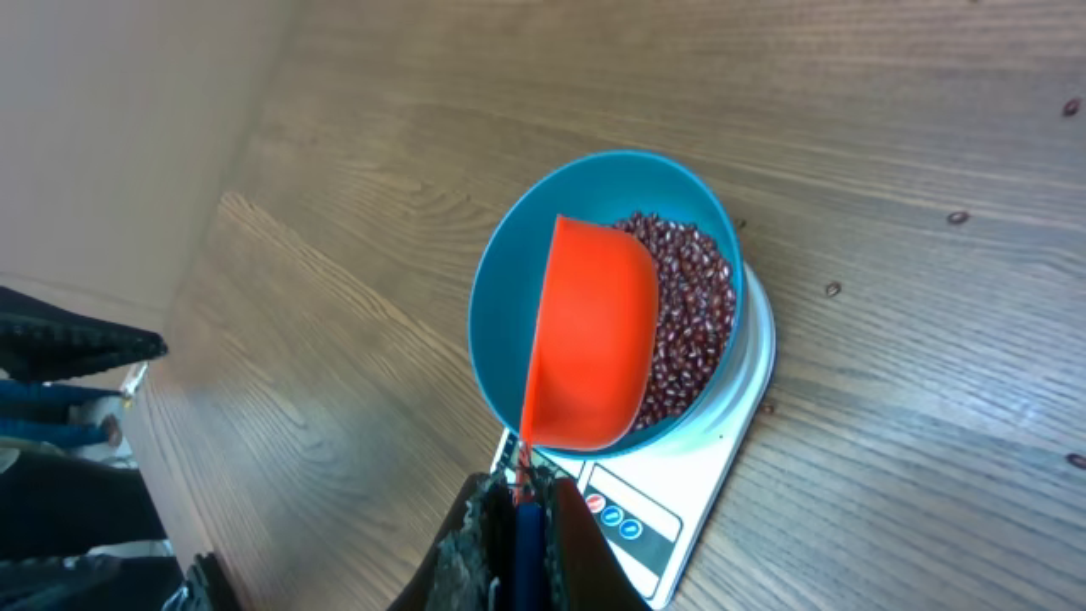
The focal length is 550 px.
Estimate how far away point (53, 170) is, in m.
0.71
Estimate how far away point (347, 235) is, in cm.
63.0
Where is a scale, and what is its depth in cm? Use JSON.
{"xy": [650, 506], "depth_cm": 32.8}
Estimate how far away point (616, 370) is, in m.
0.13
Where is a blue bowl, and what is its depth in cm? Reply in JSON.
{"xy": [616, 184], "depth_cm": 32.5}
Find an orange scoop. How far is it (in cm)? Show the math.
Location: (589, 365)
Edges: (576, 448), (612, 230)
Span in the image = sqrt((612 - 576)^2 + (448 - 230)^2) = 221 px
True span ≈ 5.5 cm
Depth = focal length * true span / span in the image = 550 * 5.5 / 221 = 13.7 cm
